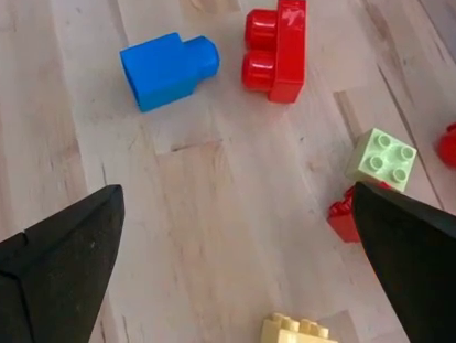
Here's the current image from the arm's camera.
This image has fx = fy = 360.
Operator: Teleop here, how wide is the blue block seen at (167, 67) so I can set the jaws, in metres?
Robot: 0.040 metres
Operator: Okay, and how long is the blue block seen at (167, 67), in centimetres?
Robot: 5.9 centimetres
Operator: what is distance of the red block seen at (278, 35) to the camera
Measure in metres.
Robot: 0.230 metres
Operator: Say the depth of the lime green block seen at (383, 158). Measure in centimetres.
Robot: 22.5 centimetres
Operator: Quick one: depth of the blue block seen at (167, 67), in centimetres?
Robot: 21.5 centimetres
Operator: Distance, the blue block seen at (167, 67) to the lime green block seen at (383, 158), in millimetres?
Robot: 145 millimetres
